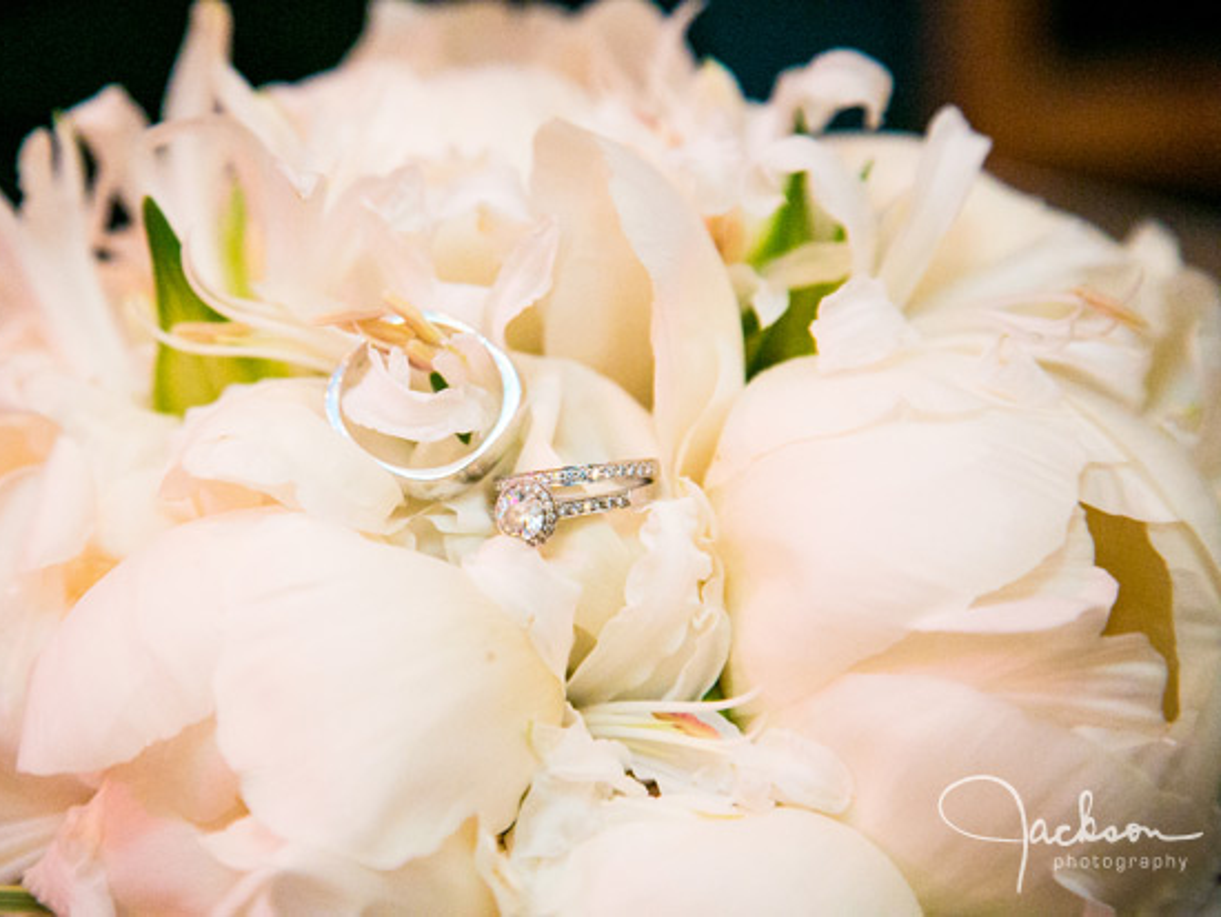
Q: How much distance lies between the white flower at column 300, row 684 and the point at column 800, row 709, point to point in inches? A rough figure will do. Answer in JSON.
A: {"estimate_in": 2}
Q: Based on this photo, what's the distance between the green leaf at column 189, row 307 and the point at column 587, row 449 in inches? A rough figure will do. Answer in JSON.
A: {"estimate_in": 2}
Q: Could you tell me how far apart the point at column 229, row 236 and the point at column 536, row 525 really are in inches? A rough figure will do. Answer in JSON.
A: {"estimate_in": 3}
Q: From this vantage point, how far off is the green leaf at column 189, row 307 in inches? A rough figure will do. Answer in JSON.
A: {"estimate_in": 7}
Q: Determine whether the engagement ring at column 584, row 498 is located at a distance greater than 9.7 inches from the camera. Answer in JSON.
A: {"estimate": false}
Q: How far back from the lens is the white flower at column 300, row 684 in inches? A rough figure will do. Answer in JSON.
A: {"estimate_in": 6}
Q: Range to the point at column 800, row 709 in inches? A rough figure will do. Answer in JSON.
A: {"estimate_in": 6}
